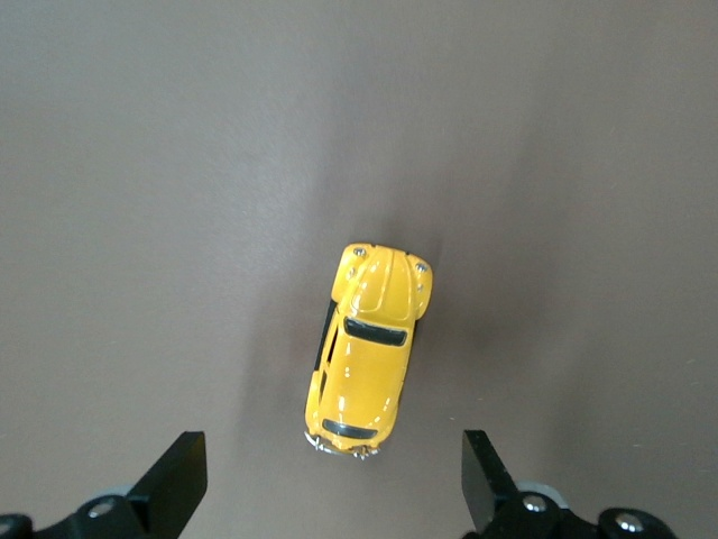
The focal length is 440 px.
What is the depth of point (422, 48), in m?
0.22
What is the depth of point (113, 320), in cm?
23.2
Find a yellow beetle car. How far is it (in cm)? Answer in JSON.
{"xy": [383, 283], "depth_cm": 20.7}
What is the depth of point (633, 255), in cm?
23.6
